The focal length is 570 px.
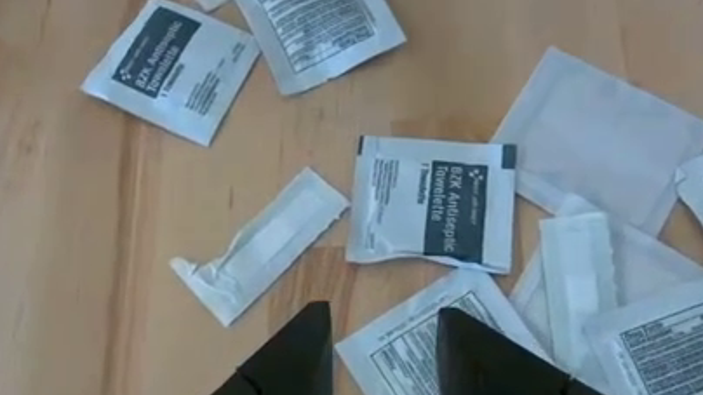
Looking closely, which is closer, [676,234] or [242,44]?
[676,234]

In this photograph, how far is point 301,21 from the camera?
22.6 centimetres

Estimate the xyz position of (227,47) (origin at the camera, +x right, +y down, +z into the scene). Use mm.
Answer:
(-49, -58, 223)

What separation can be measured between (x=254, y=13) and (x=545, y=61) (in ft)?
0.375

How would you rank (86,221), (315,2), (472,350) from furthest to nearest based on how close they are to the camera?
(315,2) > (86,221) > (472,350)

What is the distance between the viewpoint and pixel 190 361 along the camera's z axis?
0.614 ft

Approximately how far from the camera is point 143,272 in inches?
7.79

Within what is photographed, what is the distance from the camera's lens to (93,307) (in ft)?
0.639

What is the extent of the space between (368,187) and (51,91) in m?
0.133

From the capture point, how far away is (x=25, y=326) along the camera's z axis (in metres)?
0.194

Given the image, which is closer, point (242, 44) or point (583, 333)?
point (583, 333)

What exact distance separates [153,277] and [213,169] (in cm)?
4.5

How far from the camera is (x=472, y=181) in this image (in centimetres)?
20.0

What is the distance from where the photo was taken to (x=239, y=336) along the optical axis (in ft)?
0.620

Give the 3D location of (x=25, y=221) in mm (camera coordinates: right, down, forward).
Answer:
(-122, 9, 206)

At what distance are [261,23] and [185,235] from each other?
90mm

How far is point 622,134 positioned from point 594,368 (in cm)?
8.4

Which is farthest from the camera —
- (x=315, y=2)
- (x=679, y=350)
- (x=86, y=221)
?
(x=315, y=2)

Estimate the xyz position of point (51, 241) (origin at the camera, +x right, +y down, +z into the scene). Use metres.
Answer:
(-0.111, 0.016, 0.204)

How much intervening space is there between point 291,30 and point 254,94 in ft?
0.099

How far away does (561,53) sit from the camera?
0.217 m

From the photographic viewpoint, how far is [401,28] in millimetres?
224

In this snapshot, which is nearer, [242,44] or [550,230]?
[550,230]
